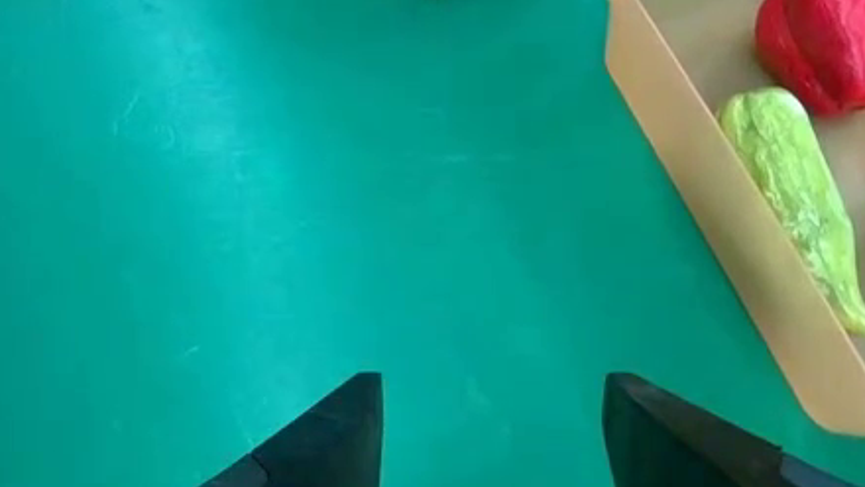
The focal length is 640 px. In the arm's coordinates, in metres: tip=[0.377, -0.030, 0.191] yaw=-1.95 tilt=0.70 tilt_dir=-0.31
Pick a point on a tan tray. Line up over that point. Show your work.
Tan tray: at (718, 244)
Spot straight below the gripper: (493, 481)
Offset right in the picture ≈ 0.111 m
Offset up in the picture ≈ 0.110 m
Picture right, in the arm's axes = (cos(yaw), sin(yaw)) = (cos(-1.95), sin(-1.95)) = (-0.370, -0.929)
Picture up, in the arm's axes = (-sin(yaw), cos(yaw)) = (0.929, -0.370)
Move = offset right * picture right + offset up * picture up = 0.111 * (-0.370, -0.929) + 0.110 * (0.929, -0.370) = (0.061, -0.144) m
Goal = tip + move = (0.377, -0.030) + (0.061, -0.144) = (0.438, -0.174) m
Distance to move = sqrt(0.061^2 + (-0.144)^2) = 0.156 m
Lined up to begin with (within 0.02 m)? 0.156 >= 0.02, so no
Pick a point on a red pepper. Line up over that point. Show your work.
Red pepper: at (846, 28)
Spot straight below the gripper: (493, 481)
Offset right in the picture ≈ 0.168 m
Offset up in the picture ≈ 0.200 m
Picture right, in the arm's axes = (cos(yaw), sin(yaw)) = (cos(-1.95), sin(-1.95)) = (-0.370, -0.929)
Picture up, in the arm's axes = (-sin(yaw), cos(yaw)) = (0.929, -0.370)
Move = offset right * picture right + offset up * picture up = 0.168 * (-0.370, -0.929) + 0.200 * (0.929, -0.370) = (0.124, -0.230) m
Goal = tip + move = (0.377, -0.030) + (0.124, -0.230) = (0.501, -0.260) m
Distance to move = sqrt(0.124^2 + (-0.230)^2) = 0.261 m
Lined up to begin with (within 0.02 m)? 0.261 >= 0.02, so no
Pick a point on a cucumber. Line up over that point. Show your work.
Cucumber: at (799, 197)
Spot straight below the gripper: (493, 481)
Offset right in the picture ≈ 0.136 m
Offset up in the picture ≈ 0.118 m
Picture right, in the arm's axes = (cos(yaw), sin(yaw)) = (cos(-1.95), sin(-1.95)) = (-0.370, -0.929)
Picture up, in the arm's axes = (-sin(yaw), cos(yaw)) = (0.929, -0.370)
Move = offset right * picture right + offset up * picture up = 0.136 * (-0.370, -0.929) + 0.118 * (0.929, -0.370) = (0.059, -0.170) m
Goal = tip + move = (0.377, -0.030) + (0.059, -0.170) = (0.436, -0.200) m
Distance to move = sqrt(0.059^2 + (-0.170)^2) = 0.180 m
Lined up to begin with (within 0.02 m)? 0.180 >= 0.02, so no
